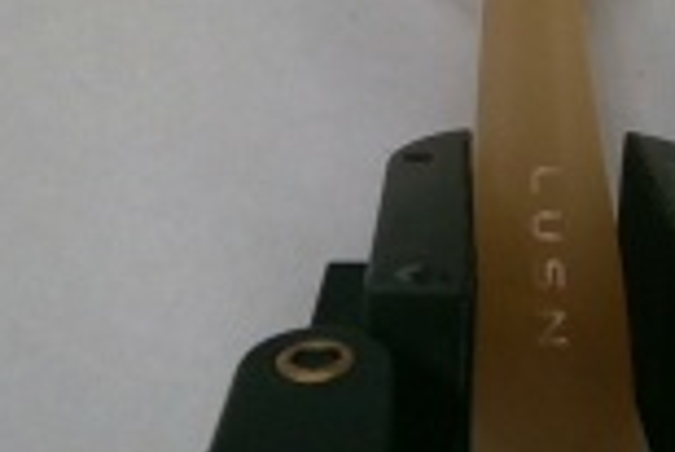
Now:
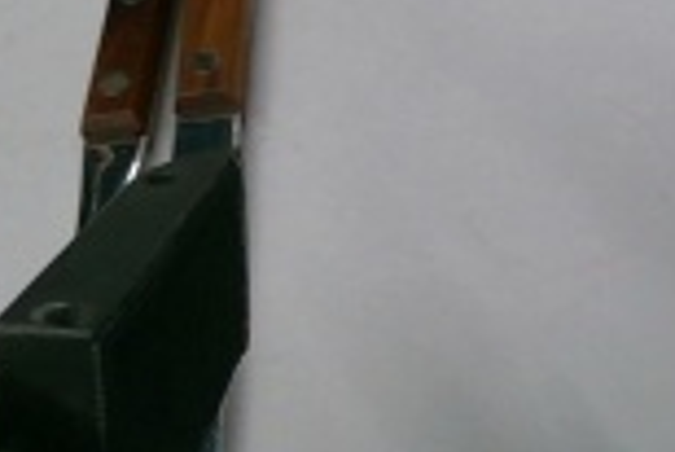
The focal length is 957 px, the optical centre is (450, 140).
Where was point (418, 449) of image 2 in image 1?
out of view
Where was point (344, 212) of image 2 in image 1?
out of view
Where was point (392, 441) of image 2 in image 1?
out of view
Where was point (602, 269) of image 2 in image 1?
out of view
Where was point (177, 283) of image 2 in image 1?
on the gripper
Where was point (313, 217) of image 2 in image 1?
out of view
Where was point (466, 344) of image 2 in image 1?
out of view
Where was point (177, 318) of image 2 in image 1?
on the gripper
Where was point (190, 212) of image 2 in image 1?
on the gripper
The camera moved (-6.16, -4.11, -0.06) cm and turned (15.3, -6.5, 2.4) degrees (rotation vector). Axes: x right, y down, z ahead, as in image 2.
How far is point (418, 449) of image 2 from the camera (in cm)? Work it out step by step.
Match in image 1: out of view, so can't triangulate
Depth by eye ≈ 14.6 cm
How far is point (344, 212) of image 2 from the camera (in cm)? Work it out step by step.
Match in image 1: out of view, so can't triangulate
Depth by eye ≈ 17.5 cm
